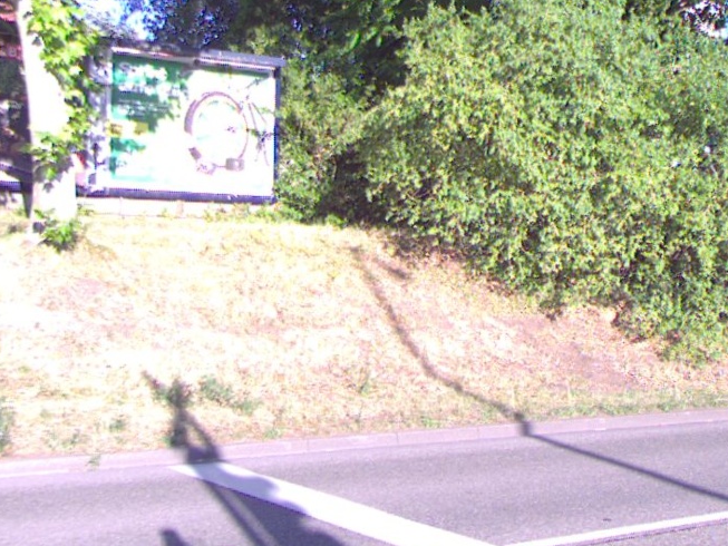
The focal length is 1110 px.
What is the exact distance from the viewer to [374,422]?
10630mm

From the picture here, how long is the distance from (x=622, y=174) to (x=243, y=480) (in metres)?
9.73

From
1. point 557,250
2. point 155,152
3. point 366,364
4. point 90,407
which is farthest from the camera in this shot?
point 155,152

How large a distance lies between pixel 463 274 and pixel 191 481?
10297mm

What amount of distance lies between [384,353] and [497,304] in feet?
11.2

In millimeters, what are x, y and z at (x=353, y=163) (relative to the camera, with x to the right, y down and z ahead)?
(-199, -2245, 23639)

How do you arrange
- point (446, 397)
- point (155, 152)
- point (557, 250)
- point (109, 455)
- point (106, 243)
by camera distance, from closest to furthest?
point (109, 455) → point (446, 397) → point (106, 243) → point (557, 250) → point (155, 152)

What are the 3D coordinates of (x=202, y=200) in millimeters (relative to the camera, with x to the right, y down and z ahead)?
(-3217, -1396, 22166)

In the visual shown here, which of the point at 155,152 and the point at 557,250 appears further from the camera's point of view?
the point at 155,152

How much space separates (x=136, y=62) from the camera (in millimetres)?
21157

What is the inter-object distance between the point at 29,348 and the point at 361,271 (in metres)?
6.40

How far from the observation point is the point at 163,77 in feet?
70.4

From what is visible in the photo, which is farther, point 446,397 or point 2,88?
point 2,88

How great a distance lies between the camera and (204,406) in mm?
10460

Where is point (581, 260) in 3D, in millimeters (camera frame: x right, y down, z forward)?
(3207, -180, 16292)

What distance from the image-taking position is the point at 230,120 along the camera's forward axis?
22281 millimetres

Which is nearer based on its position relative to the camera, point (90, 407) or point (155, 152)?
point (90, 407)

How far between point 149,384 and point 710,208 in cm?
921

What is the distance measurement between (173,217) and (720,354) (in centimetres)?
949

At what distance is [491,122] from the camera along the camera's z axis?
16.3 metres

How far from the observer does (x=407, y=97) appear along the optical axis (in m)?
20.7

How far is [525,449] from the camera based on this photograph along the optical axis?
394 inches

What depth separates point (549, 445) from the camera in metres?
10.4
